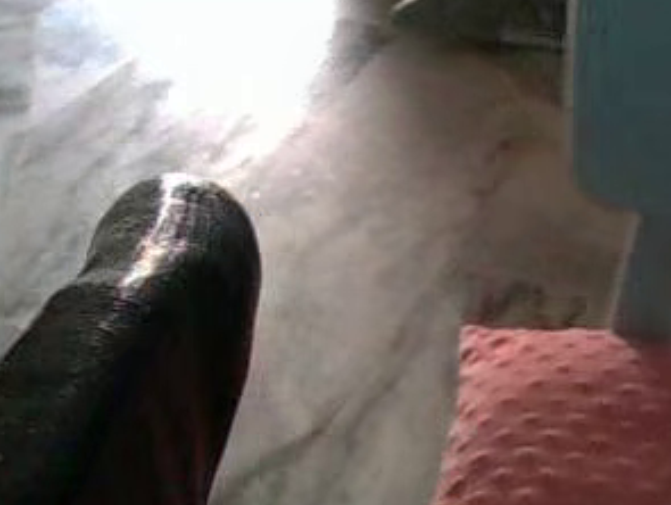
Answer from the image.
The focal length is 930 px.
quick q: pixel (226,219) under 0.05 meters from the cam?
No
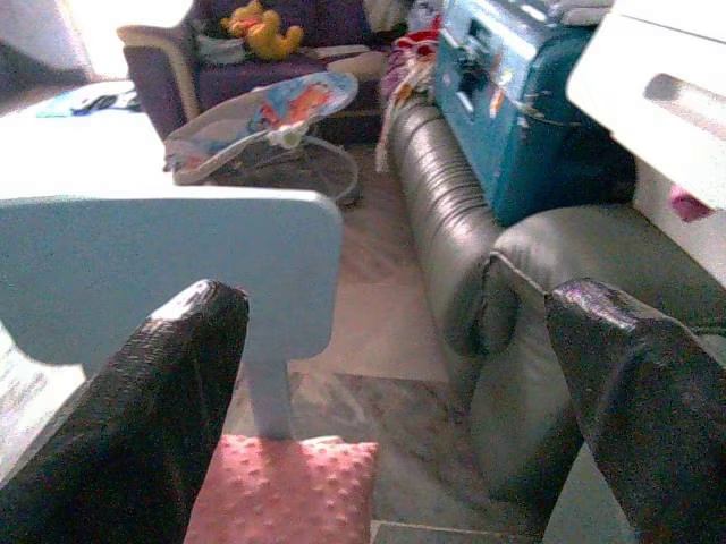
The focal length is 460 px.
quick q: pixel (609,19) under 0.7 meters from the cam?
Yes
